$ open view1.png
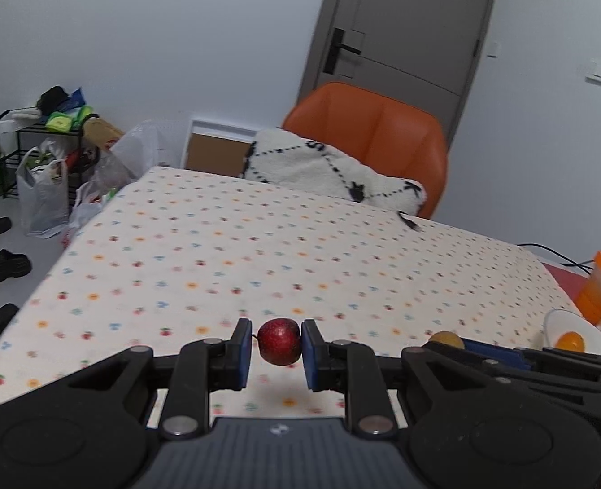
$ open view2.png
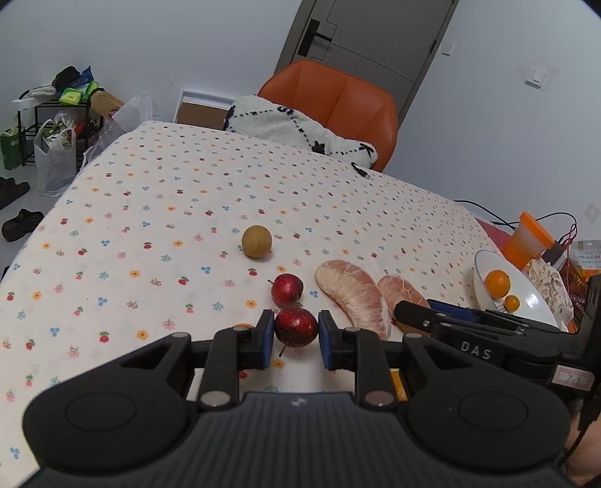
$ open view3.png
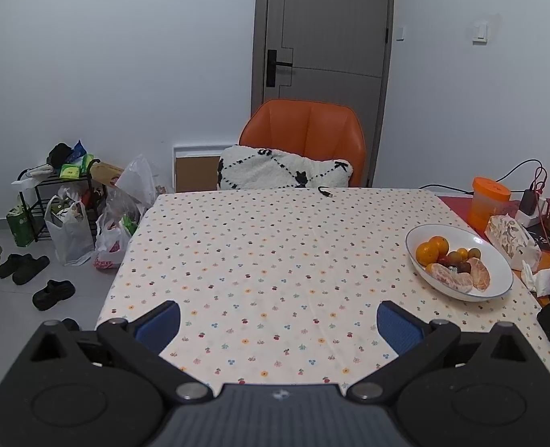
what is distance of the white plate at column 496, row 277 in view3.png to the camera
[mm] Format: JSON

{"answer_mm": 397}

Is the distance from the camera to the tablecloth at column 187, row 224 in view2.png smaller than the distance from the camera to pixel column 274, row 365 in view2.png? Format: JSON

{"answer": false}

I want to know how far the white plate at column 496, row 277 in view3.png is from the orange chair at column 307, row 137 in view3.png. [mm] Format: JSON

{"answer_mm": 867}

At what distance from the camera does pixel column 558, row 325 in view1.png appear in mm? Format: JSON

{"answer_mm": 300}

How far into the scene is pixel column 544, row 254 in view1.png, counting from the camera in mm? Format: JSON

{"answer_mm": 967}

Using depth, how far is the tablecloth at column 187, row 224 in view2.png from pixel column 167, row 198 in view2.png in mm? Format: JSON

{"answer_mm": 44}

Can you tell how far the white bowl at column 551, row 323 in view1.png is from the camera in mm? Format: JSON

{"answer_mm": 292}

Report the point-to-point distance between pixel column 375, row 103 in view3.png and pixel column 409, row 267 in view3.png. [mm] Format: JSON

{"answer_mm": 1661}

